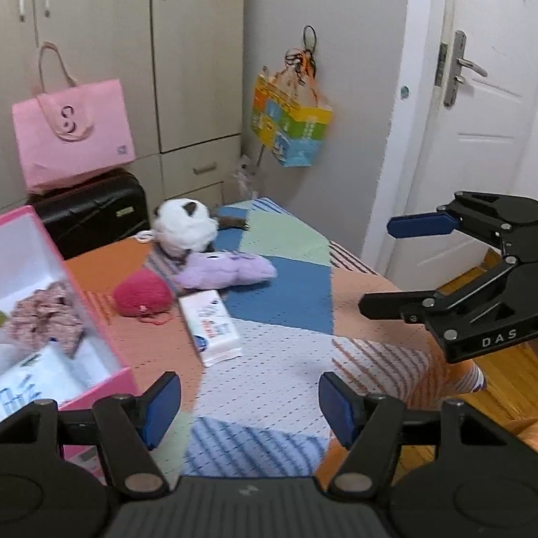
(1) What's the small white packet seen at x=208, y=321's width?
Solution: 4.4 cm
(2) What is the direct line distance between the small white packet seen at x=208, y=321 and the white plush toy seen at x=182, y=228?
Solution: 13.4 cm
(3) What's the z-distance of the pink box from the camera?
Solution: 36.7 cm
